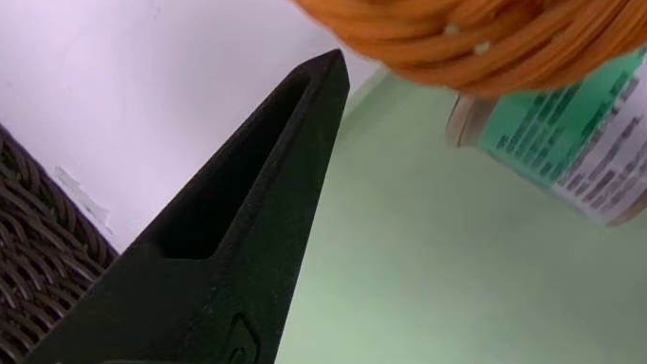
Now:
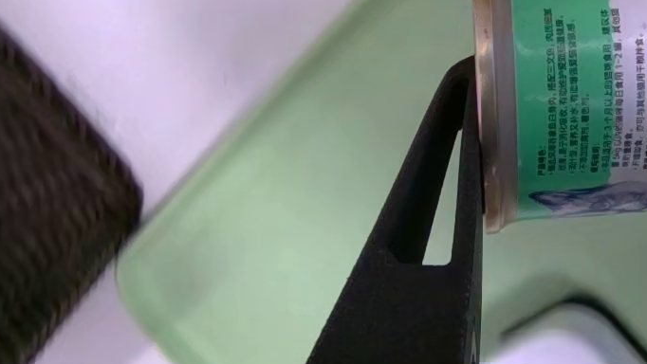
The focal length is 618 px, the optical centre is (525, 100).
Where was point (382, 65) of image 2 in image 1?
[378, 164]
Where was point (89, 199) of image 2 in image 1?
[77, 298]
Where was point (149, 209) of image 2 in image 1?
hidden
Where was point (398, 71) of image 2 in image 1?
[395, 170]
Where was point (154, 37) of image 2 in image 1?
[143, 129]
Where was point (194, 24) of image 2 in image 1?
[185, 117]
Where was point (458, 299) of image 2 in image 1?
on the gripper
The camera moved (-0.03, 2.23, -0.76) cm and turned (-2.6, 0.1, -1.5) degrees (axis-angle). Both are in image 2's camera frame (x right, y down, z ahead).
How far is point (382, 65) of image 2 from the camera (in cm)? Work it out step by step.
Same point in image 1: (378, 164)
Lens distortion: small
With the camera's turn undone = (378, 164) rotated by (2.6, -0.1, 1.5) degrees = (376, 132)
Disparity in y = 132 - 65 = 67 px
Pixels from centre = 132 - 100 = 32 px
Depth = (focal length · move down - pixels from centre · move ahead) / disparity = (618 · 2.23 - 32 · (-0.76)) / 67 = (1378.14 - (-24.32)) / 67 = 1402.46 / 67 = 20.9 cm
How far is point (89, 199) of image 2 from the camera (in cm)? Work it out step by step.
Same point in image 1: (77, 298)
Lens distortion: too large to triangulate
Estimated depth ≈ 25.7 cm
